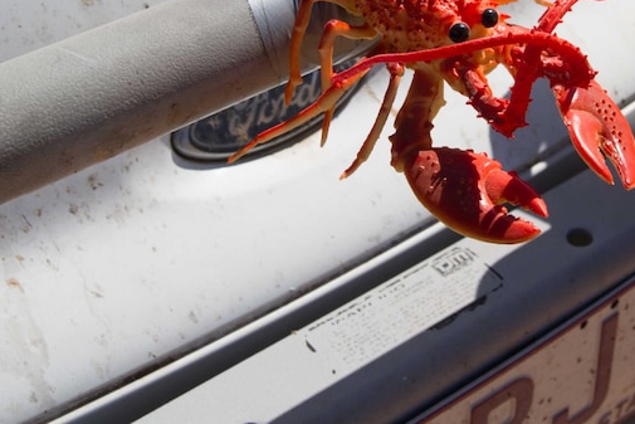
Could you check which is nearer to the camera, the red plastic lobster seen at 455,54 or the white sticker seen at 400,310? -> The red plastic lobster.
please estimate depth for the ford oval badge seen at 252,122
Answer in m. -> 1.254 m.
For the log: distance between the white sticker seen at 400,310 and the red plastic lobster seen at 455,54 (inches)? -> 11.3 in.
